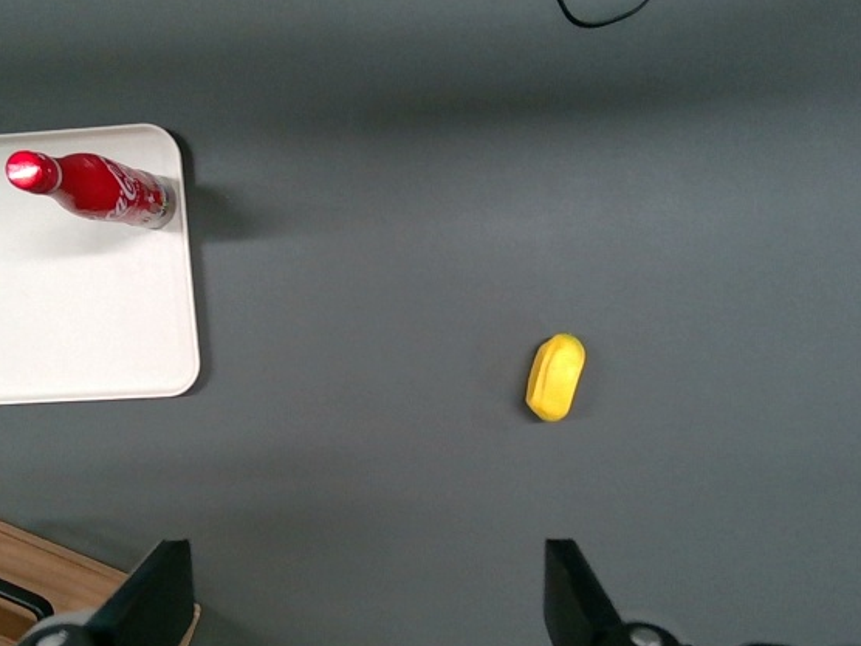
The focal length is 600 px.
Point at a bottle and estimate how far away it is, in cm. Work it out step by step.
Location: (95, 185)
Edge pixels: (80, 216), (100, 156)
Apparent size = √((100 − 80)² + (216 − 156)²) = 63 px
Physical size ≈ 5.0 cm
Distance = focal length × physical size ÷ apparent size = 600 × 5.0 ÷ 63 = 47.6 cm
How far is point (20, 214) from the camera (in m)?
0.595
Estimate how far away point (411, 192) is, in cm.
57.9
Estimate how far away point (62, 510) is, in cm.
62.9
